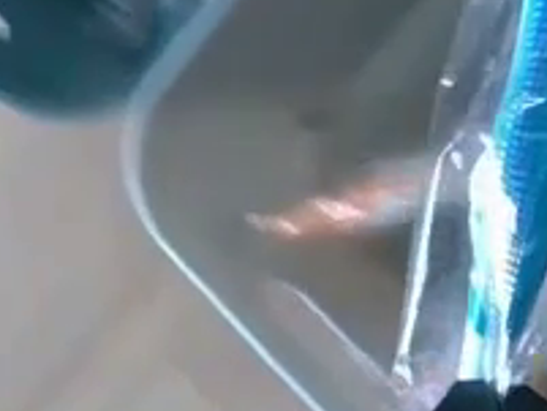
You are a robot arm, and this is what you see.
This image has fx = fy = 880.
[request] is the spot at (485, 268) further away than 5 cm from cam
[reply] yes
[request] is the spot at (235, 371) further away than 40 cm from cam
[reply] no
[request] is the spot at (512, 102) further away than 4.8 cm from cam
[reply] yes
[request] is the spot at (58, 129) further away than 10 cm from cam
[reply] yes
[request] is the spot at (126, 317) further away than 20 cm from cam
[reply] yes
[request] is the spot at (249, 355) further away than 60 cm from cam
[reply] no
